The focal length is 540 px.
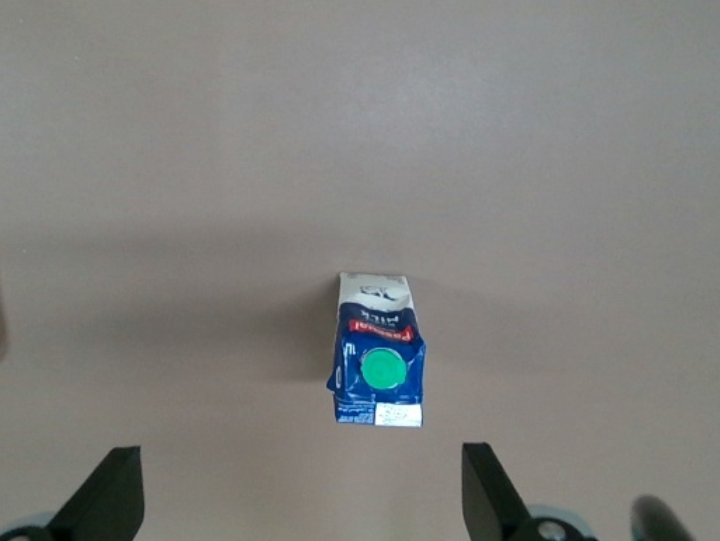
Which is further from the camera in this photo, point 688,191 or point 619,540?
point 619,540

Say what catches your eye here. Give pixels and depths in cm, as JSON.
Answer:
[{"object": "milk", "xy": [378, 367], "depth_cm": 43.0}]

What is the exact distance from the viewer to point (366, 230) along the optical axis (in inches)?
24.19

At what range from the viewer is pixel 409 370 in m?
0.436

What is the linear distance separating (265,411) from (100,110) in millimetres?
392

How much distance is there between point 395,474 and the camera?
26.79 inches

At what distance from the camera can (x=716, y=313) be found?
657 millimetres

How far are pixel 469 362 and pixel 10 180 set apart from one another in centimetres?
56.5

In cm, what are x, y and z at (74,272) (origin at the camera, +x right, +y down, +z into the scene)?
(-32.7, 0.2, 60.7)

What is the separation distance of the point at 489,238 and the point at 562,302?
0.117 meters

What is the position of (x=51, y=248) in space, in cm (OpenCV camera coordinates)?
(-35.2, -2.5, 59.9)

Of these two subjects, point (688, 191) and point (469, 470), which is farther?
point (688, 191)

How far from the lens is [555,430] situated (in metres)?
0.679

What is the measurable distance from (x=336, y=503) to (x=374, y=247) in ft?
1.080

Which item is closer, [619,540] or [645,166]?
[645,166]

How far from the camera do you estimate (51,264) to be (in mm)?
603

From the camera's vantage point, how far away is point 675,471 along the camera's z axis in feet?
2.294

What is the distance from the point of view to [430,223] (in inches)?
24.28
